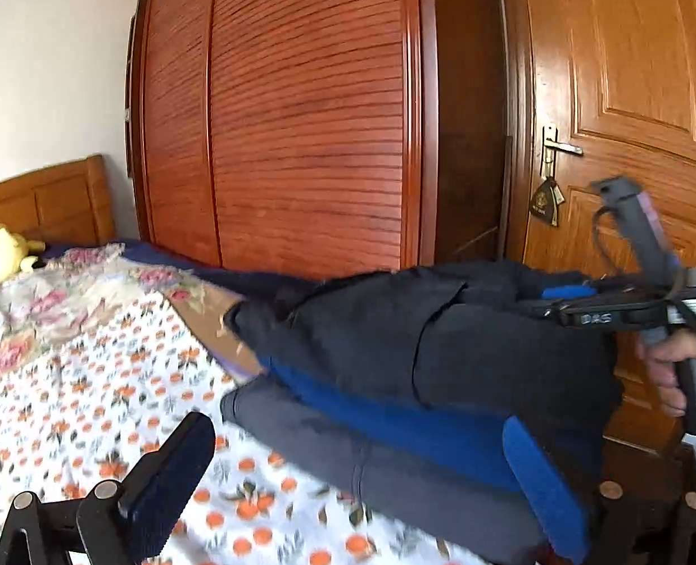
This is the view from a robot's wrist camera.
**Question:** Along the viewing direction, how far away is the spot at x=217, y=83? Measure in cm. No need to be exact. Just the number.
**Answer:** 83

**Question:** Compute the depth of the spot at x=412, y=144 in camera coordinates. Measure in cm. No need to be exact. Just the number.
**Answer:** 54

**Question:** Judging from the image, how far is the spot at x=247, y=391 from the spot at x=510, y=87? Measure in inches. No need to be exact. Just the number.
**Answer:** 40

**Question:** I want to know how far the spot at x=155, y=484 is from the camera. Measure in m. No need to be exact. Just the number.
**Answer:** 0.07

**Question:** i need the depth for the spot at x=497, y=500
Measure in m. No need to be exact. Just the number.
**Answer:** 0.21

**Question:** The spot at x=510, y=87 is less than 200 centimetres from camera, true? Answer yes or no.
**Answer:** Yes.

